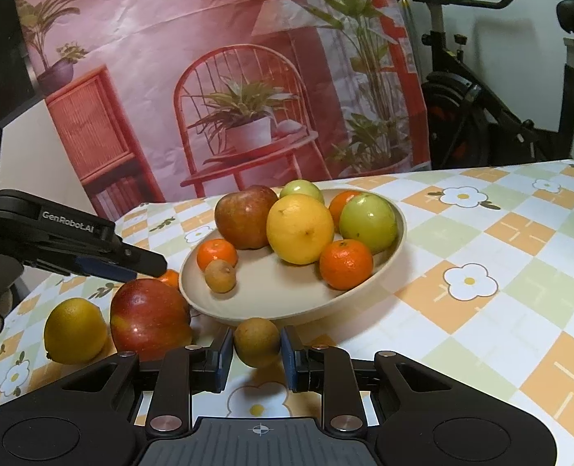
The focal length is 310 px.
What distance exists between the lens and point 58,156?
3.062 feet

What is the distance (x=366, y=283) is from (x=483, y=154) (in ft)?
3.79

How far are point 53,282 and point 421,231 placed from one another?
0.55 m

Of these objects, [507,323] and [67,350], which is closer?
[507,323]

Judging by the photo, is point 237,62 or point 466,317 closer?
point 466,317

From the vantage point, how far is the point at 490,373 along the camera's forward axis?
124mm

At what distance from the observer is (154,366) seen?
0.08 m

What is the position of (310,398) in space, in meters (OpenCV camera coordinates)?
(0.014, 0.089, 0.149)

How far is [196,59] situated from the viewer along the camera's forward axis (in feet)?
2.49

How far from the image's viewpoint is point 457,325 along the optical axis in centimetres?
16.1

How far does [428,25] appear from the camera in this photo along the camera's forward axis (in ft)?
3.13

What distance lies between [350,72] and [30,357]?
1116 mm

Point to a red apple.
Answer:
(148,316)

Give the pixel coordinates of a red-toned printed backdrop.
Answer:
(209, 77)

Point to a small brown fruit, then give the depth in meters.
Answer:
(256, 340), 0.124 meters

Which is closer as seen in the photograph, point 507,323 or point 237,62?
point 507,323

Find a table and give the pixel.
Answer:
[517,262]

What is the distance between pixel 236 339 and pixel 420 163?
1.24 metres

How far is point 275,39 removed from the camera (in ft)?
2.67

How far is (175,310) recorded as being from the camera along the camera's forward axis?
0.631 ft

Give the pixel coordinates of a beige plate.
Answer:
(353,299)

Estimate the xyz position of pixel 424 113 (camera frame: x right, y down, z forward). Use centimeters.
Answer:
(55.9, -49.1, 108.5)

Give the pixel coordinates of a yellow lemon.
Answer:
(74,329)
